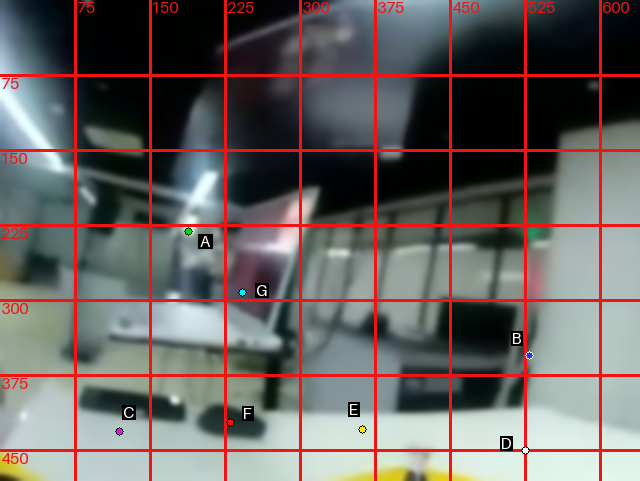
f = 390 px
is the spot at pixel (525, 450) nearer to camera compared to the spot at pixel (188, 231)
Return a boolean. True
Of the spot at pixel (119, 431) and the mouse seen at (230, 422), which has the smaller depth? The spot at pixel (119, 431).
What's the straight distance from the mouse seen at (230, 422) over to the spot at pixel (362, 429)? About 25.1 centimeters.
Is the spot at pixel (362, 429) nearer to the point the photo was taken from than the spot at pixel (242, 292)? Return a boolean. True
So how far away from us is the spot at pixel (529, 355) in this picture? About 241.1 centimeters.
